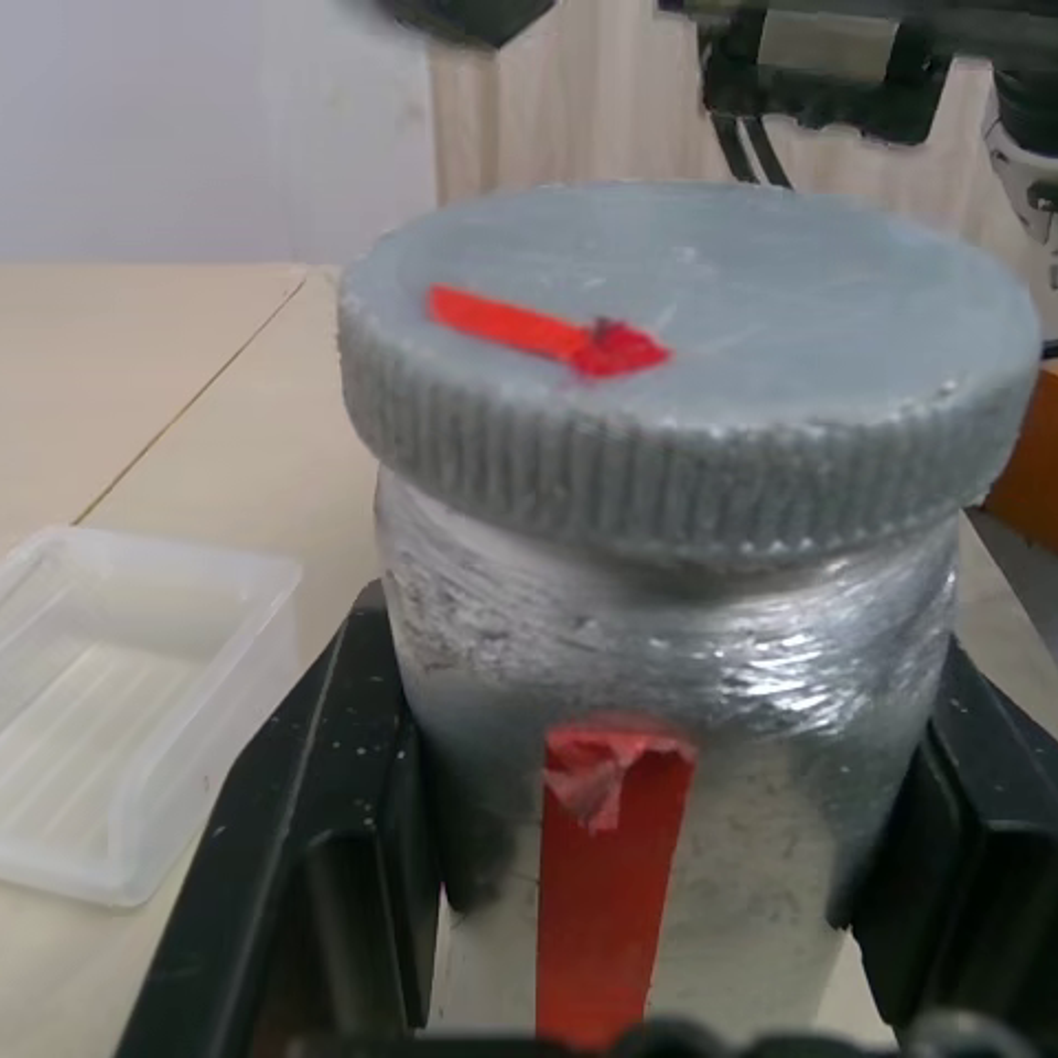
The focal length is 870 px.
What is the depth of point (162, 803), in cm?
21.3
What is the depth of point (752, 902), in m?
0.066
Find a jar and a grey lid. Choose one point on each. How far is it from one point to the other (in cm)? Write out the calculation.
Jar: at (708, 627), depth: about 5.4 cm
Grey lid: at (675, 457), depth: about 5.0 cm
Gap in the image plane: about 1.1 cm
Depth gap = 5.4 - 5.0 = 0.4 cm
Total distance = sqrt(gap in the image plane^2 + depth gap^2) = sqrt(1.1^2 + 0.4^2) = 1.2 cm
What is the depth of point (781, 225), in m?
0.071
